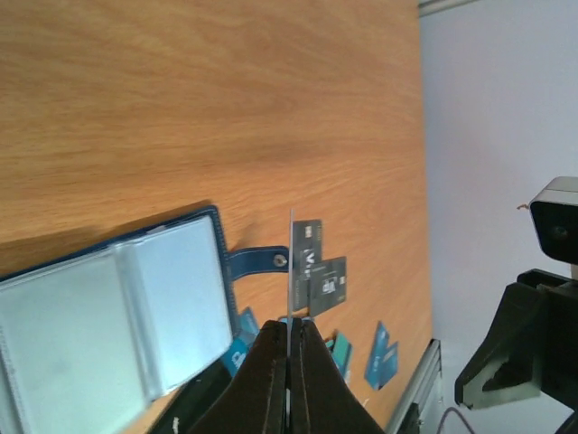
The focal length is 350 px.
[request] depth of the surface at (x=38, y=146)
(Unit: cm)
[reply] 16.3
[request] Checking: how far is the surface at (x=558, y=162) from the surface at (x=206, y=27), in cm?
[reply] 66.0
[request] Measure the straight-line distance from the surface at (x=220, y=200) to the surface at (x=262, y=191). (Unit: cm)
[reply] 4.9
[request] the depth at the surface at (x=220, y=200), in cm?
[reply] 25.8
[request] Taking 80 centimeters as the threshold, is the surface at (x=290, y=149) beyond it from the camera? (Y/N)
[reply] N
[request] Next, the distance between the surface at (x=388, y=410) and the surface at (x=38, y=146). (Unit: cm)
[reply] 58.9
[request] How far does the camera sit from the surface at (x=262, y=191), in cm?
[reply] 29.7
